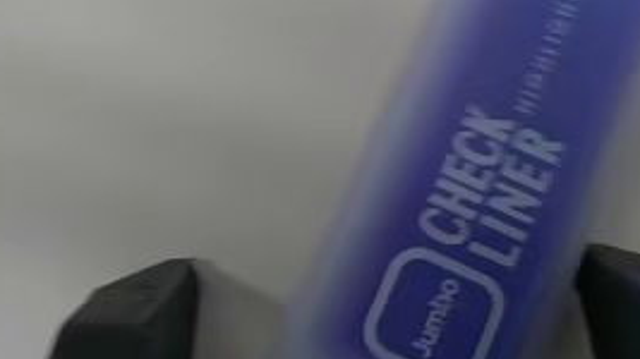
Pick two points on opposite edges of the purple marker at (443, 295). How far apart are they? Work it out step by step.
Actual size ≈ 2.2 cm
Edge pixels: (327, 251), (540, 332)
Size in pixels = √((540 − 327)² + (332 − 251)²) = 228 px
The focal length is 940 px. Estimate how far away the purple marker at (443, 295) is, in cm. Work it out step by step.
Depth = focal length × actual size ÷ size in pixels = 940 × 2.2 ÷ 228 = 9.1 cm
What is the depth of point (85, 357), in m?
0.074
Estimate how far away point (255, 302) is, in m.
0.107
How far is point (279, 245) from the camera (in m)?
0.109
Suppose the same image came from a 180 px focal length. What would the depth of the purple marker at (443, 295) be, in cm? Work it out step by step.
Depth = focal length × actual size ÷ size in pixels = 180 × 2.2 ÷ 228 = 1.7 cm
